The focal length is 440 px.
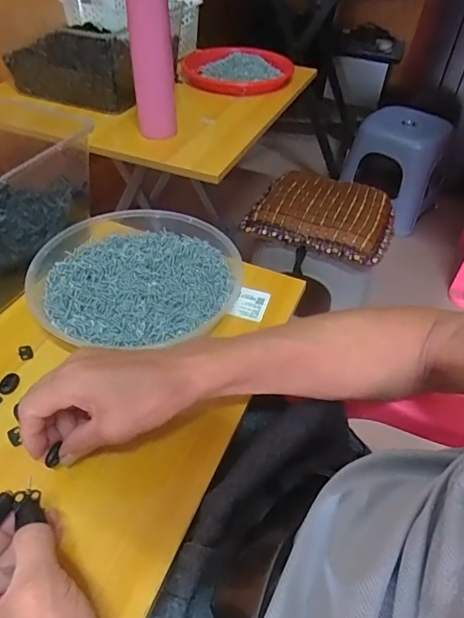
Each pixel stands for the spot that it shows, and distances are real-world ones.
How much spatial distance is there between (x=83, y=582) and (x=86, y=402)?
125 millimetres

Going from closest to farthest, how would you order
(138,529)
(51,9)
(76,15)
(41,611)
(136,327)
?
(41,611) → (138,529) → (136,327) → (76,15) → (51,9)

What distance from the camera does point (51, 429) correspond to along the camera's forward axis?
0.355 metres

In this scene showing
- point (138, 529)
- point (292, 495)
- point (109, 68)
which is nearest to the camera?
point (138, 529)

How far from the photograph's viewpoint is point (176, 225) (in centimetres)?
56.9

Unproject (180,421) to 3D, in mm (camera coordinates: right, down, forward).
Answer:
(-46, 100, 394)

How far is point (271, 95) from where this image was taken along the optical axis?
993mm

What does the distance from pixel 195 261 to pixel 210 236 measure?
4.3cm

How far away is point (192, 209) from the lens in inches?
53.34

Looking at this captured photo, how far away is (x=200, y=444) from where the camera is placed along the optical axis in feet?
1.268

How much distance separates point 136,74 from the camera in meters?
0.752

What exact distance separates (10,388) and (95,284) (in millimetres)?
140

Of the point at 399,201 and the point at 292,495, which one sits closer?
the point at 292,495

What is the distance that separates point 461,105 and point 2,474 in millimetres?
1951

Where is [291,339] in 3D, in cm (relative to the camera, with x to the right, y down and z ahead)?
(5.0, 2.5, 37.4)

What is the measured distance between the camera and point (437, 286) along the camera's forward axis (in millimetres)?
1421

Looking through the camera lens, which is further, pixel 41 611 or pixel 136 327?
pixel 136 327

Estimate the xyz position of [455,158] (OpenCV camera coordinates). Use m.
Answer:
(0.730, -0.491, 1.448)

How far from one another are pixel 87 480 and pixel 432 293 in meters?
1.326

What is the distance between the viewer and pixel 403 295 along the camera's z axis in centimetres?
142.3

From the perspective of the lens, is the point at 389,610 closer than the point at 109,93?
Yes

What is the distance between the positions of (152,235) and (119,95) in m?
0.435

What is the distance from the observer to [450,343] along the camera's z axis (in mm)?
357
